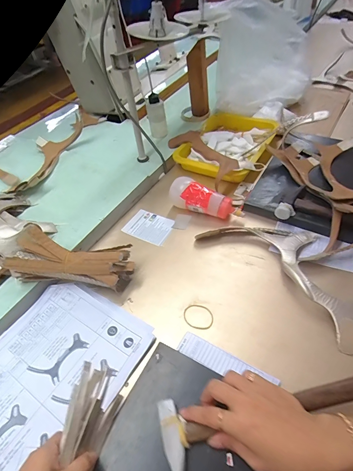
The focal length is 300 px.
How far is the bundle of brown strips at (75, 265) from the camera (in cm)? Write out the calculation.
Endpoints: (0, 258), (127, 285)
Actual size ≈ 22.3 cm
Size in pixels = √((127 - 0)² + (285 - 258)²) = 130 px
Distance from the camera = focal length × actual size / size in pixels = 300 × 22.3 / 130 = 51.5 cm
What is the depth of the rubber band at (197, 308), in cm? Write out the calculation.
Endpoints: (183, 317), (213, 317)
Actual size ≈ 4.9 cm
Size in pixels = 213 - 183 = 30 px
Distance from the camera = focal length × actual size / size in pixels = 300 × 4.9 / 30 = 49.0 cm
